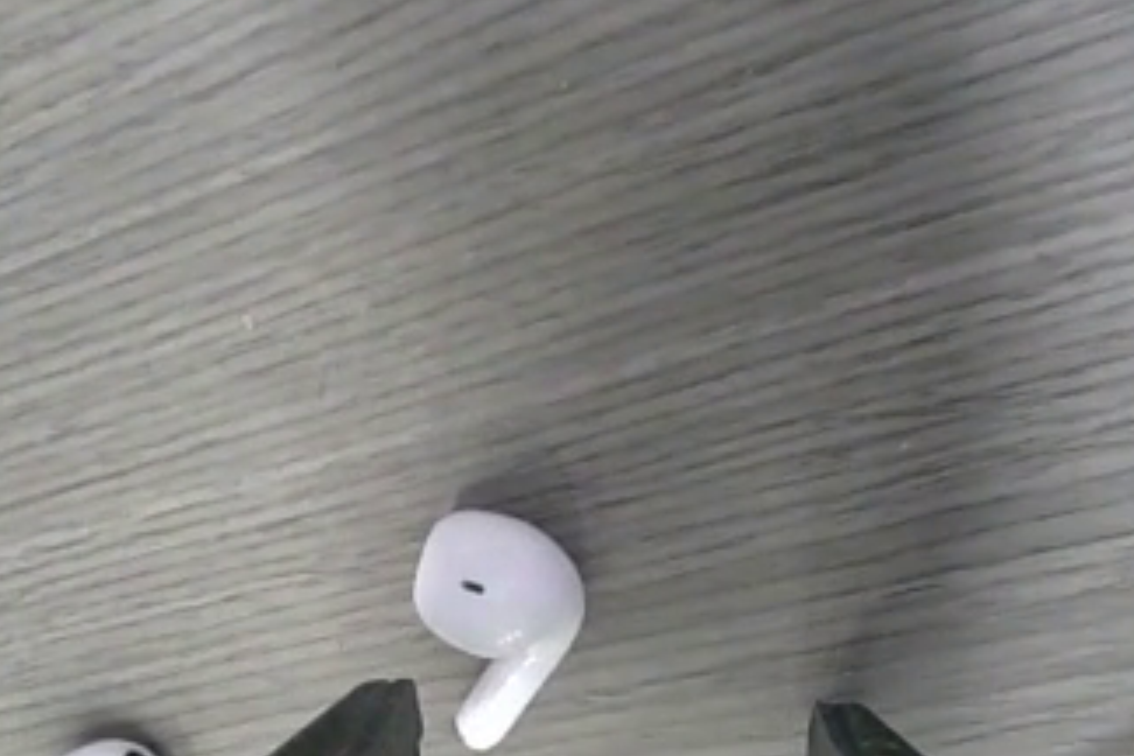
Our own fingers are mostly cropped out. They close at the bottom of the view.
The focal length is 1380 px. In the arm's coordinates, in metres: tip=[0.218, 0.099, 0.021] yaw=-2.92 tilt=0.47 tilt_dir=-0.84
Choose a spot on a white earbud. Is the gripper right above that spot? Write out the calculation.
White earbud: at (498, 582)
Where the gripper would land: (627, 693)
Offset right in the picture: about -0.011 m
Offset up in the picture: about 0.018 m
Picture right, in the arm's axes = (cos(yaw), sin(yaw)) = (cos(-2.92), sin(-2.92)) = (-0.976, -0.220)
Picture up, in the arm's axes = (-sin(yaw), cos(yaw)) = (0.220, -0.976)
Move = offset right * picture right + offset up * picture up = -0.011 * (-0.976, -0.220) + 0.018 * (0.220, -0.976) = (0.015, -0.015) m
New position = tip + move = (0.218, 0.099) + (0.015, -0.015) = (0.233, 0.084) m
Length of the move = sqrt(0.015^2 + (-0.015)^2) = 0.021 m
Lined up (within 0.02 m)? 0.021 >= 0.02, so no
